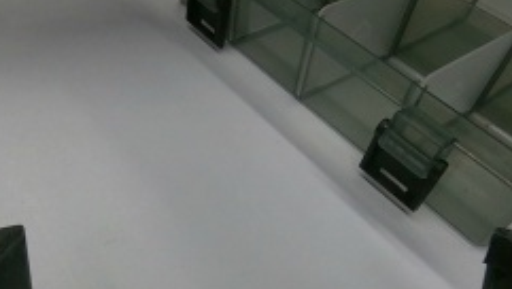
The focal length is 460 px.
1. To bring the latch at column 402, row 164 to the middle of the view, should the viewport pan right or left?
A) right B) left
A
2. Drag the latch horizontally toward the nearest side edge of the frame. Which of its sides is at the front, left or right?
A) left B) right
B
